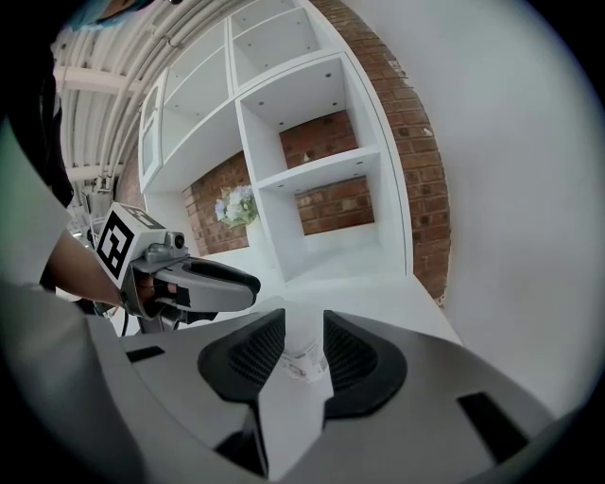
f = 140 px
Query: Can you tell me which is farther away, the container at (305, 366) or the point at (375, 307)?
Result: point at (375, 307)
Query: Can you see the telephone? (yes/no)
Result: no
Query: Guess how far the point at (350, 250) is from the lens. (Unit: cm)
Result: 44.6
